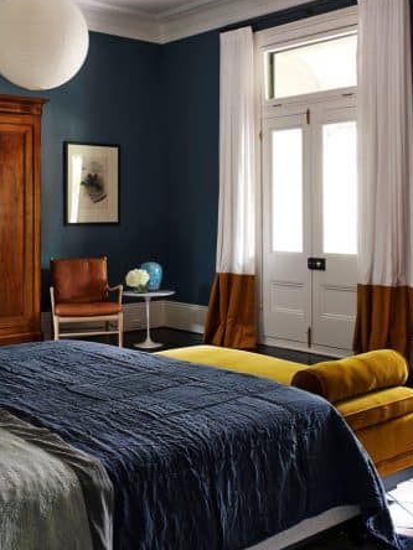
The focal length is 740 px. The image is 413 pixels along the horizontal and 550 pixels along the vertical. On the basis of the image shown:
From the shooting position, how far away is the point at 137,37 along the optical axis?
23.6 ft

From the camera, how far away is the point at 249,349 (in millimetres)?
6377

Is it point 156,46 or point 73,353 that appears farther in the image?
point 156,46

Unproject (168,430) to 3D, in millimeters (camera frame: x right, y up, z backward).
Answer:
(-119, -476, -2329)

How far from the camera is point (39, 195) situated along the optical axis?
5.79 m

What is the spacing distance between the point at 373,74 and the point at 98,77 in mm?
2763

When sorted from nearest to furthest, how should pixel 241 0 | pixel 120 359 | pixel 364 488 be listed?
pixel 364 488
pixel 120 359
pixel 241 0

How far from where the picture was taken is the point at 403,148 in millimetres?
5270

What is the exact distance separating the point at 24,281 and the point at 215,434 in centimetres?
376

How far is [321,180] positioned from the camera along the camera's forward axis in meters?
6.01

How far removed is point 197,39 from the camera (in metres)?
6.99

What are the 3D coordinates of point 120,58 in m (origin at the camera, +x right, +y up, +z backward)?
(-0.84, 2.13, -7.08)

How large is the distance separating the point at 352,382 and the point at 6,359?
154 cm

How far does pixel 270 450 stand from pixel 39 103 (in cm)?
410

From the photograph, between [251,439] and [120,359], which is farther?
[120,359]

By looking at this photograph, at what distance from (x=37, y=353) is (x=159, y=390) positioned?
3.14 ft

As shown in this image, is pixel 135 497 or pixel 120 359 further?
pixel 120 359

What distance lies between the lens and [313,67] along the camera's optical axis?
19.9 ft

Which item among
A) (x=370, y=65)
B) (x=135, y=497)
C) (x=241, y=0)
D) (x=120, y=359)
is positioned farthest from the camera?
(x=241, y=0)

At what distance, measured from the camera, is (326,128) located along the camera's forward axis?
5.94 metres

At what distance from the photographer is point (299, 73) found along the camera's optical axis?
620 cm

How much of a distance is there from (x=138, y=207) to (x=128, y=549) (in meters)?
5.48

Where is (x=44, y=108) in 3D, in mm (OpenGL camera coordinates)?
(-1468, 1505, -6520)
